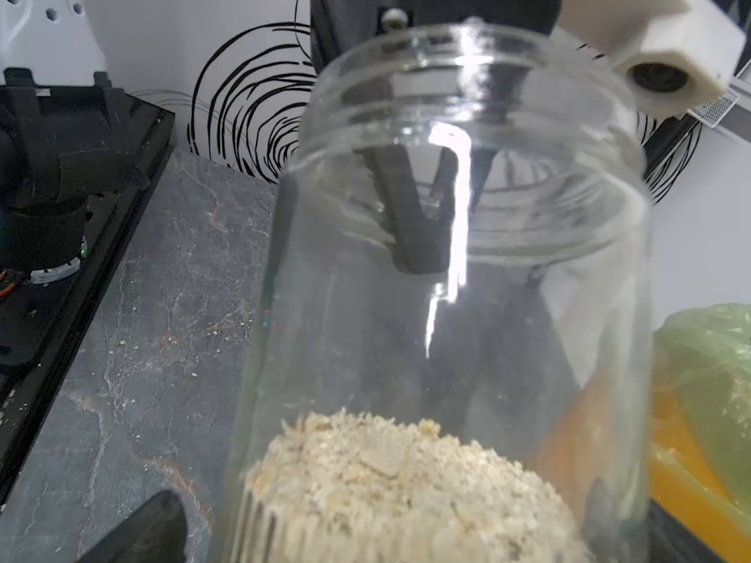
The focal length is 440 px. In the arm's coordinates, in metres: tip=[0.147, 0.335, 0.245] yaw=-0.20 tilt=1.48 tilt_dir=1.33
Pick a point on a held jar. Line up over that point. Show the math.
Held jar: at (450, 277)
Going straight down, the gripper lands at: (402, 509)
Error right in the image ~ -0.021 m (measured parallel to the ground, though from here the point appears right of the landing spot)
Error up in the image ~ 0.000 m
Image right, in the arm's axes = (cos(yaw), sin(yaw)) = (cos(-0.20), sin(-0.20)) = (0.980, -0.199)
Image up, in the arm's axes = (-sin(yaw), cos(yaw)) = (0.199, 0.980)
Move = error right * image right + error up * image up = -0.021 * (0.980, -0.199) + 0.000 * (0.199, 0.980) = (-0.021, 0.004) m
Target = tip + move = (0.147, 0.335) + (-0.021, 0.004) = (0.126, 0.339) m
Distance to move = sqrt((-0.021)**2 + 0.004**2) = 0.021 m
Lined up before moving (within 0.02 m)? 0.021 >= 0.02, so no
